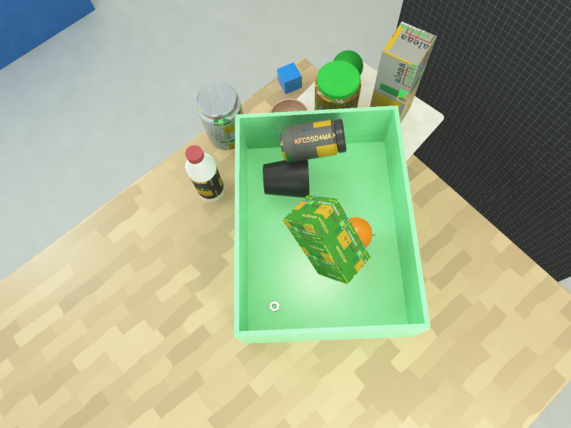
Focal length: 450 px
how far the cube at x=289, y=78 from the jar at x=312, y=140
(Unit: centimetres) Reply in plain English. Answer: The real-world distance between the cube at x=289, y=78 and the jar at x=312, y=140 is approximately 23.3 centimetres.
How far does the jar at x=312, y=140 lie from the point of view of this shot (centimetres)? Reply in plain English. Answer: Along the camera's viewing axis, the jar at x=312, y=140 is 79.3 centimetres out.
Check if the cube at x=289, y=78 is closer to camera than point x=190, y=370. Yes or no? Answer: no
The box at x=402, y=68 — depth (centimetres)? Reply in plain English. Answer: The box at x=402, y=68 appears at a camera distance of 77.3 centimetres.
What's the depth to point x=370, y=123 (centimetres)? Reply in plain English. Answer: In camera coordinates, point x=370, y=123 has a depth of 86.9 centimetres.
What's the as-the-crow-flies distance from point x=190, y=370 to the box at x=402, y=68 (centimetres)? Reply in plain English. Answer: The direct distance between point x=190, y=370 and the box at x=402, y=68 works out to 64.2 centimetres.
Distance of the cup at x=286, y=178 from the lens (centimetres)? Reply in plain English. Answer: The distance from the camera to the cup at x=286, y=178 is 83.5 centimetres.
